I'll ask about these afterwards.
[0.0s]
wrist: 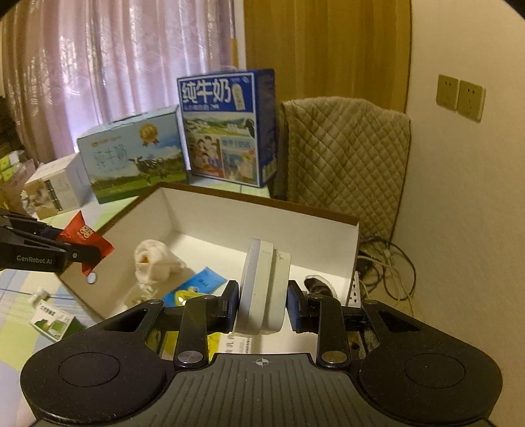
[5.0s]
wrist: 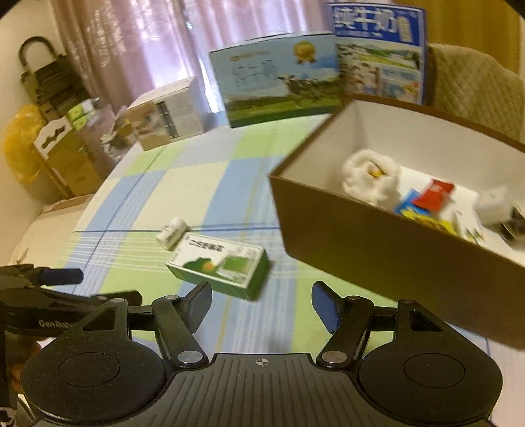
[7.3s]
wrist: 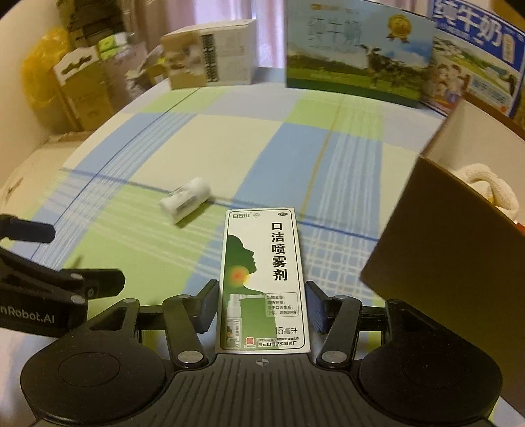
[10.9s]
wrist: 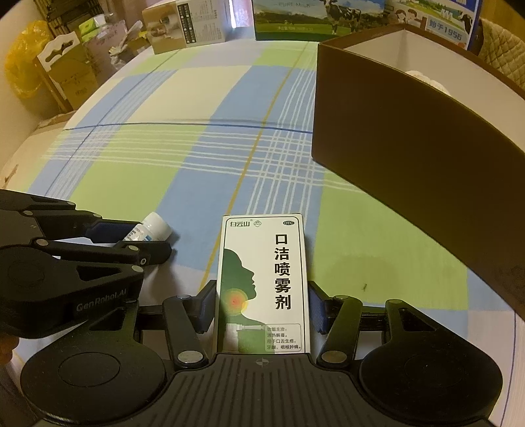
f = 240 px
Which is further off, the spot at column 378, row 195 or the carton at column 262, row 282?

spot at column 378, row 195

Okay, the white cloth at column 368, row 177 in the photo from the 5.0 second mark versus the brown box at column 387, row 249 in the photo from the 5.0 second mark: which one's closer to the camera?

brown box

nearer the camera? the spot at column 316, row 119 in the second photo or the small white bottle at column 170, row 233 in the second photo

small white bottle at column 170, row 233 in the second photo

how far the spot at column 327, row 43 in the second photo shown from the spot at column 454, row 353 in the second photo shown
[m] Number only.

0.559

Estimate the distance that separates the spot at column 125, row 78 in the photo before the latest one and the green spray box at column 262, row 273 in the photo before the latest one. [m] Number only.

1.169

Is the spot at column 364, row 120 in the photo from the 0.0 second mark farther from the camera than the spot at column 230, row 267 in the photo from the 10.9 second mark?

yep

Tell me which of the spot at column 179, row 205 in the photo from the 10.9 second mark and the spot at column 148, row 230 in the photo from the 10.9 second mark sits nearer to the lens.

spot at column 148, row 230 in the photo from the 10.9 second mark

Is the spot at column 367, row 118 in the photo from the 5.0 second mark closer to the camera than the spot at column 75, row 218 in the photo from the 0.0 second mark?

nope

